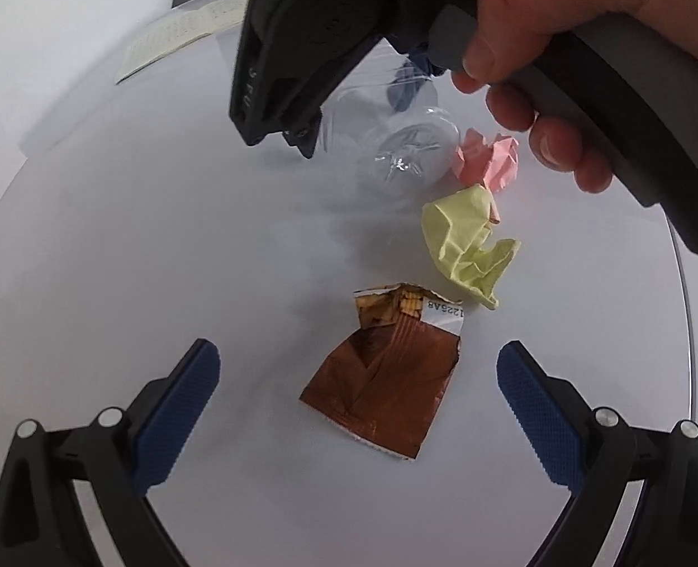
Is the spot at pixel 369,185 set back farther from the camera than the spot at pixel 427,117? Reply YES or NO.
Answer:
YES
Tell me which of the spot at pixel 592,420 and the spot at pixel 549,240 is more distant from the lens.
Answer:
The spot at pixel 549,240
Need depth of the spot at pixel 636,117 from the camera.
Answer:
2.0 inches
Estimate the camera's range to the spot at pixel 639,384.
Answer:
4.6 inches
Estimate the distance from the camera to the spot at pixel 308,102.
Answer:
5.2 inches
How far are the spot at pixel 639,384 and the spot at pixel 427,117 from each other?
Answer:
6.5 inches
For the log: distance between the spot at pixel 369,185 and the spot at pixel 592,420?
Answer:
6.3 inches
